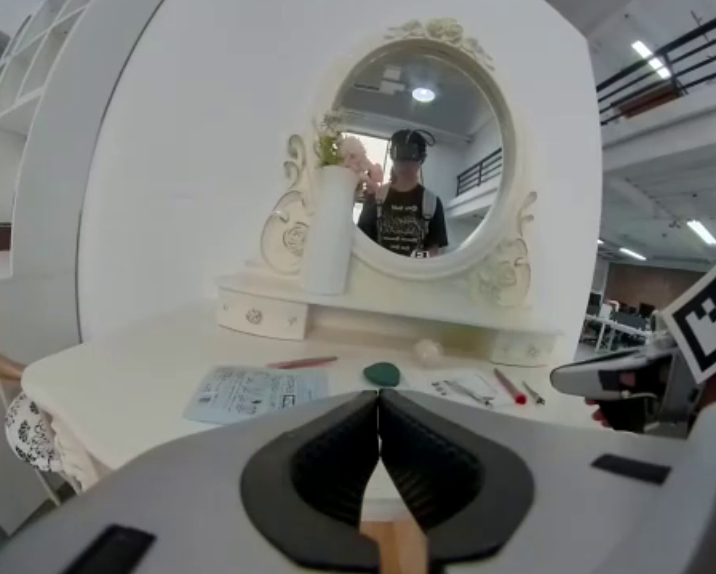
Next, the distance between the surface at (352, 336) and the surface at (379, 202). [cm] I get 30.1 cm.
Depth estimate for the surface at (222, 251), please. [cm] The depth is 53.0 cm.
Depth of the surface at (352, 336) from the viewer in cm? Around 49.8 cm.
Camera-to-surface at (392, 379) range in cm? It's 33.0 cm away.
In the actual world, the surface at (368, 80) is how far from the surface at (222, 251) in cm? ~54.7 cm
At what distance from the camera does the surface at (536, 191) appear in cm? Depth: 50.5 cm.
